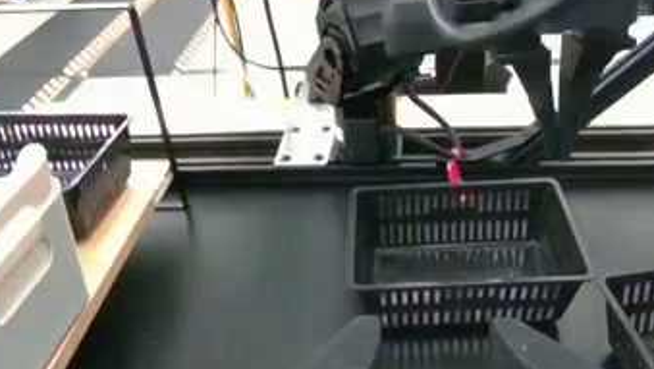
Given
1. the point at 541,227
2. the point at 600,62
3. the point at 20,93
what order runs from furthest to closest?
1. the point at 20,93
2. the point at 541,227
3. the point at 600,62

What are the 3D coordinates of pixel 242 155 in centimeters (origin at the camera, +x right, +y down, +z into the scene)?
(-8.0, -2.7, 61.2)

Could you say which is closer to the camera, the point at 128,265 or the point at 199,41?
the point at 128,265

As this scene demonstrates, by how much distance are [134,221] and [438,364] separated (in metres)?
0.250

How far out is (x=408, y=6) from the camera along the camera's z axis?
0.330 m

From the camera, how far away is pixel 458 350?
401 millimetres

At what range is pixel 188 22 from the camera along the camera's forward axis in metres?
3.317

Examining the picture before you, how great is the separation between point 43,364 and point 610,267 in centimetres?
38.3

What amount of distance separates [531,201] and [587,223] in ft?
0.204

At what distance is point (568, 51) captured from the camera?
0.341m

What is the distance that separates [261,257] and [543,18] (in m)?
0.291

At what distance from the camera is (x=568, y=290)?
0.385 meters

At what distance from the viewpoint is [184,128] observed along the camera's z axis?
0.662 meters

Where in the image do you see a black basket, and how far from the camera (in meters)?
[462, 248], 0.483 meters

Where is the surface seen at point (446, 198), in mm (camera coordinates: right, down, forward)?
(92, 11, 474)

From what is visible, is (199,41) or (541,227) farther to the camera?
(199,41)

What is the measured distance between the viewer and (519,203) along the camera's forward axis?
18.60 inches

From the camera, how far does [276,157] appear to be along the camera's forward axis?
584mm
